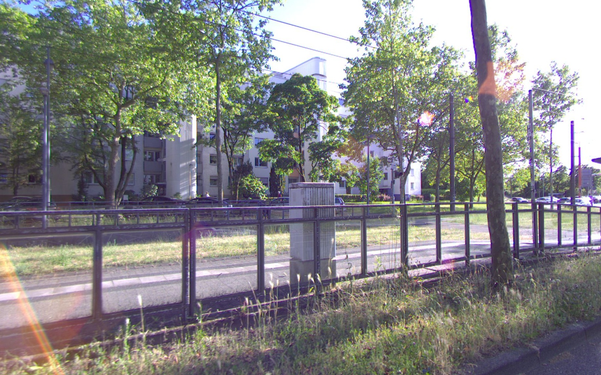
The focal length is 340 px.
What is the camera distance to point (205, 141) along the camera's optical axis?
118ft

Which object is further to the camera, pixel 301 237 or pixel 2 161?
pixel 2 161

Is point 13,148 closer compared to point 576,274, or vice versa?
point 576,274

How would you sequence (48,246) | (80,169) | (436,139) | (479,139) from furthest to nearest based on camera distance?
(436,139) > (80,169) > (48,246) > (479,139)

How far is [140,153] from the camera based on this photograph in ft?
129

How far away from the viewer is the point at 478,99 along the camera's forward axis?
462 cm

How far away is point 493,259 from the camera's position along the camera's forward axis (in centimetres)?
462

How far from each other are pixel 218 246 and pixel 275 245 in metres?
1.53

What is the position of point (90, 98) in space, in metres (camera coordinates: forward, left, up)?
(21.98, 13.73, 5.58)

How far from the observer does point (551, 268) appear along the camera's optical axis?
225 inches

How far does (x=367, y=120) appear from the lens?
30.1 m

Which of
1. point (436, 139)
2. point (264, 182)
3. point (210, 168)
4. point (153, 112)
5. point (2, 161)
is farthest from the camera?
point (264, 182)

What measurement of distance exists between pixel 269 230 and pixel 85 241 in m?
5.95

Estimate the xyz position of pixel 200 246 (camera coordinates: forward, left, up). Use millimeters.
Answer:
(8618, 2562, -1440)

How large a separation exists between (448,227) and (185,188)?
3126 cm

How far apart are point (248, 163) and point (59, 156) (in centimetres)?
2145

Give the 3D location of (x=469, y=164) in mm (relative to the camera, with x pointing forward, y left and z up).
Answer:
(48709, -23599, 3105)

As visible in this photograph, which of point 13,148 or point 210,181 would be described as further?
point 210,181

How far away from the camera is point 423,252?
6205 mm

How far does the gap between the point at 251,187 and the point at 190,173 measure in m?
7.71

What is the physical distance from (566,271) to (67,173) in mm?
41135

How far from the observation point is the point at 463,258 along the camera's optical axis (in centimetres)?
537

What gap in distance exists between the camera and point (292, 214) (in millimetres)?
3985
